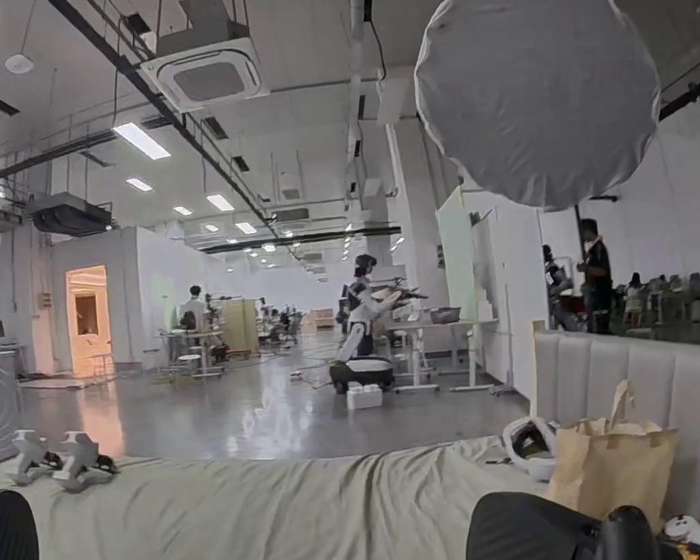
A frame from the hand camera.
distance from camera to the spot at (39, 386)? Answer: about 4.83 m
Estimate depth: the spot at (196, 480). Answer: about 0.98 m
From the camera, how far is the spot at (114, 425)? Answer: about 3.18 m
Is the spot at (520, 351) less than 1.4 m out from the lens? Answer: no
